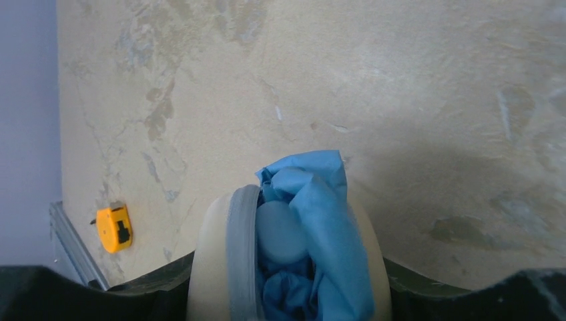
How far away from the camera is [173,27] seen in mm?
236

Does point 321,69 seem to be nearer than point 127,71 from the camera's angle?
Yes

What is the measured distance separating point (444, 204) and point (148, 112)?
0.27 meters

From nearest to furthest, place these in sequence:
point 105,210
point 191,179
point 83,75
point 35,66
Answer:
point 191,179
point 105,210
point 83,75
point 35,66

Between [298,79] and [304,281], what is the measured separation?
0.12 m

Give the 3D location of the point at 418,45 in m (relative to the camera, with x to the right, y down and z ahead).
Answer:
(0.058, -0.052, 0.127)

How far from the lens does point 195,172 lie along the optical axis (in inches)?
9.76

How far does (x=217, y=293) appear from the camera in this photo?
7.2cm

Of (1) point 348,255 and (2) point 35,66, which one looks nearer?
(1) point 348,255

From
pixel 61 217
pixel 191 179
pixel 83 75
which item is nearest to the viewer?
pixel 191 179

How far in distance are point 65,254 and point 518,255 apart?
69.2cm

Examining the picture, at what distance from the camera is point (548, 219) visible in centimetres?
10.8

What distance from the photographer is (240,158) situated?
210 mm

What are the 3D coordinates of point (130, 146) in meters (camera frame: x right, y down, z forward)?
(-0.175, -0.020, 0.319)

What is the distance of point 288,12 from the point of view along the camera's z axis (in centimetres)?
16.5

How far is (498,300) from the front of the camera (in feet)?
0.13

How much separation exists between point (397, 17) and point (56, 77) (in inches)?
20.63

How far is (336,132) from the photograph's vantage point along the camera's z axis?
0.16 meters

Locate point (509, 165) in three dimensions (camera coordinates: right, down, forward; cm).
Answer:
(8.8, 0.0, 11.3)

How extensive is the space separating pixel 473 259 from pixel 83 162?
49.6cm

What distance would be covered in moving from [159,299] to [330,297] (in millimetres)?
39

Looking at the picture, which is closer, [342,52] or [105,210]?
[342,52]

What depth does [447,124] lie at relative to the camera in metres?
0.12
